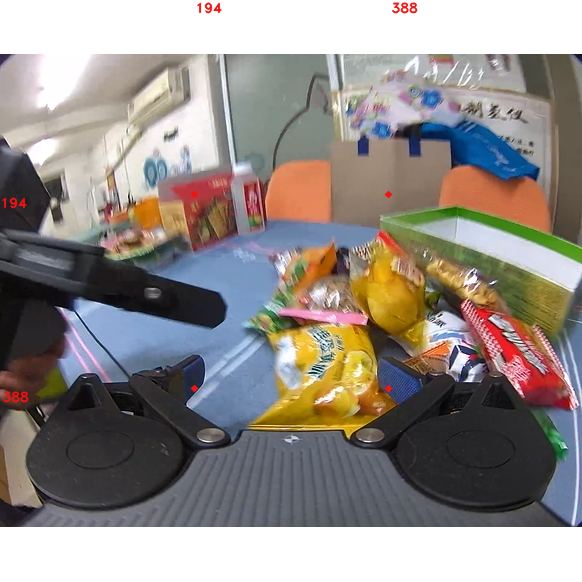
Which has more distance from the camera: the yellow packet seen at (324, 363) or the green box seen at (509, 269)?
The green box
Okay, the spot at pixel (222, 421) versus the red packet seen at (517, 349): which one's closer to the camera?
The red packet seen at (517, 349)
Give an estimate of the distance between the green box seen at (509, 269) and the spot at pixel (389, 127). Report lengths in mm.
Roughly 724 mm
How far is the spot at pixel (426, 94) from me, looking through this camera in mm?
Roughly 678 mm
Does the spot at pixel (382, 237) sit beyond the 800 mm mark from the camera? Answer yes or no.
No
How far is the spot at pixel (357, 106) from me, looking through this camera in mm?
Roughly 882 mm
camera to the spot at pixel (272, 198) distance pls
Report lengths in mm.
Roughly 1119 mm
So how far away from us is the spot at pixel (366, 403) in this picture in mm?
Roughly 145 mm
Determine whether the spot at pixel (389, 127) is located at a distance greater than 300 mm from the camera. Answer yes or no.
Yes
